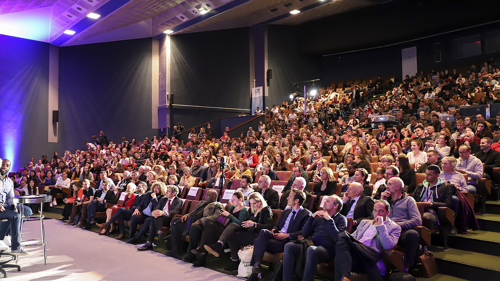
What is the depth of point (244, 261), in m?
4.027
